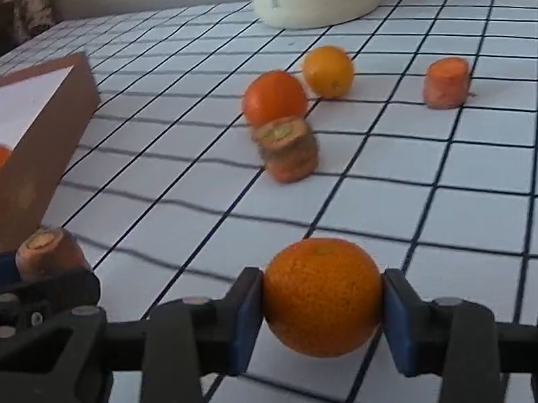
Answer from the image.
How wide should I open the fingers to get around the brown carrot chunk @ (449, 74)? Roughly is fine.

Roughly 3 centimetres

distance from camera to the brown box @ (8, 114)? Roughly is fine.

Roughly 39 centimetres

